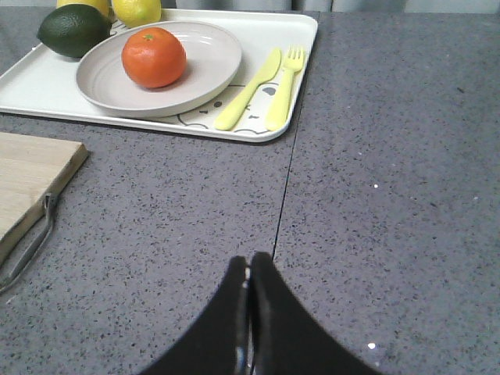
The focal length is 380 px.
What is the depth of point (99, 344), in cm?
26.5
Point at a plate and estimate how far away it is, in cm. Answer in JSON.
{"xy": [212, 48], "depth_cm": 52.4}
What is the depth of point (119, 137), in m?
0.415
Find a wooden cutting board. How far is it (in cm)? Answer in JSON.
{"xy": [39, 166], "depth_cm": 36.8}
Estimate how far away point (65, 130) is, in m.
0.431
